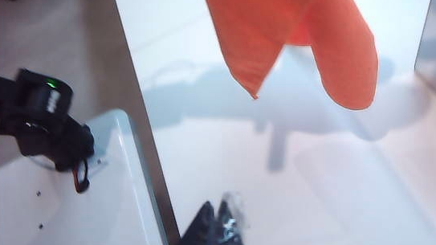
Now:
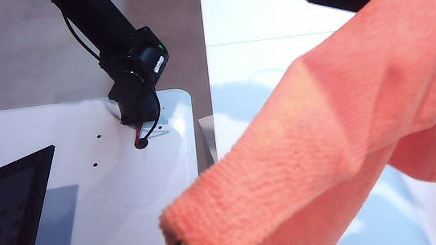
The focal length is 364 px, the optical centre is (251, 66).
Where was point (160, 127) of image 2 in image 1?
[98, 160]
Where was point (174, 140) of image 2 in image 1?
[116, 171]
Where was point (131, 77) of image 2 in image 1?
[28, 129]
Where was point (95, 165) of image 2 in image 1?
[40, 226]
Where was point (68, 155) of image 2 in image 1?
[13, 225]
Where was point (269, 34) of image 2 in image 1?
[194, 14]
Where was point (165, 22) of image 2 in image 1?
hidden
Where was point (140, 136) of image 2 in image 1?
[79, 178]
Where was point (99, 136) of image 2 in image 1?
[38, 194]
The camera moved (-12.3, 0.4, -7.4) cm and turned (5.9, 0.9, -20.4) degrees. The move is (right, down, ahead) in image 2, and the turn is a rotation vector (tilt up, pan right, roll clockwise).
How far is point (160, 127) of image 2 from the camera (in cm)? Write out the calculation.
In image 1: (98, 160)
Lens distortion: small
With the camera's turn undone = (98, 160) rotated by (-5.9, -0.9, 20.4) degrees = (57, 138)
Shift in x = 57 - 160 = -103 px
Pixels from centre = 57 - 251 = -194 px
Depth = (focal length × move right - pixels from centre × move ahead) / shift = (364 × (-12.3) - (-194) × (-7.4)) / (-103) = (-4477.2 - 1435.6) / (-103) = -5912.8 / (-103) = 57.4 cm
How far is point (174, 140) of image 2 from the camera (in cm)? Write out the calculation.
In image 1: (116, 171)
Lens distortion: small
With the camera's turn undone = (116, 171) rotated by (-5.9, -0.9, 20.4) degrees = (70, 155)
Shift in x = 70 - 174 = -104 px
Pixels from centre = 70 - 251 = -181 px
Depth = (focal length × move right - pixels from centre × move ahead) / shift = (364 × (-12.3) - (-181) × (-7.4)) / (-104) = (-4477.2 - 1339.4) / (-104) = -5816.6 / (-104) = 55.9 cm
